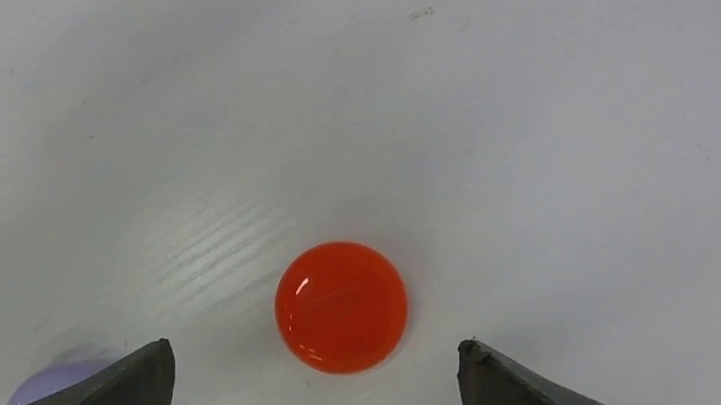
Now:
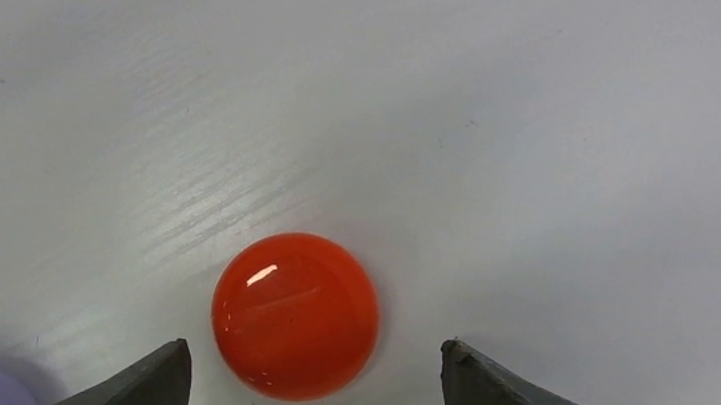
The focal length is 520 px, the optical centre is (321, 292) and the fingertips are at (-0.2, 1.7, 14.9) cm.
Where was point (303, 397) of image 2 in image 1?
[351, 370]
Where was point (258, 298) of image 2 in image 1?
[312, 293]
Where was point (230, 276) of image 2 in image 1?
[289, 277]
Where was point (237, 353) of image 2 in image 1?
[298, 338]
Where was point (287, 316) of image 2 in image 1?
[337, 306]
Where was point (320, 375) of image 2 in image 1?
[365, 351]
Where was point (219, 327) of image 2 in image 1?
[282, 318]
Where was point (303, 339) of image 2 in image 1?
[350, 324]
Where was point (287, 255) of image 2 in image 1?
[334, 258]
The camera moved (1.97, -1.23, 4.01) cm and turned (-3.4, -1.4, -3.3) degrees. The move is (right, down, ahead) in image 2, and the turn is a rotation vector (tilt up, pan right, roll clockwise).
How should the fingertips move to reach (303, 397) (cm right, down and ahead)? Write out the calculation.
Match in image 1: (351, 370)
Lens distortion: small
Corrected for the turn = (351, 370) rotated by (3.4, 1.4, 3.3) degrees = (360, 341)
Shift in x = 360 − 303 = 57 px
Pixels from centre = 360 − 321 = 39 px
Depth = (focal length × move right − pixels from centre × move ahead) / shift = (520 × 1.97 − 39 × 4.01) / 57 = (1024.4 − 156.39) / 57 = 868.01 / 57 = 15.2 cm
Right of the camera = (x − centre x) × depth / focal length = (303 − 321) × 15.2 / 520 = -0.5 cm
Down from the camera = (y − centre y) × depth / focal length = (397 − 292) × 15.2 / 520 = 3.1 cm
Offset = (right, down, depth) − fingertips = (-0.5, 3.1, 15.2) − (-0.2, 1.7, 14.9) = (-0.3, 1.4, 0.3) cm
Would closing now pinch that exact spot? maybe
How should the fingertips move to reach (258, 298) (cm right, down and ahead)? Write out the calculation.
Match in image 1: (312, 293)
Lens distortion: small
Corrected for the turn = (312, 293) rotated by (3.4, 1.4, 3.3) degrees = (326, 262)
Shift in x = 326 − 258 = 68 px
Pixels from centre = 326 − 321 = 5 px
Depth = (focal length × move right − pixels from centre × move ahead) / shift = (520 × 1.97 − 5 × 4.01) / 68 = (1024.4 − 20.05) / 68 = 1004.35 / 68 = 14.8 cm
Right of the camera = (x − centre x) × depth / focal length = (258 − 321) × 14.8 / 520 = -1.8 cm
Down from the camera = (y − centre y) × depth / focal length = (298 − 292) × 14.8 / 520 = 0.2 cm
Offset = (right, down, depth) − fingertips = (-1.8, 0.2, 14.8) − (-0.2, 1.7, 14.9) = (-1.6, -1.5, -0.1) cm
Would closing now pinch that exact spot? maybe
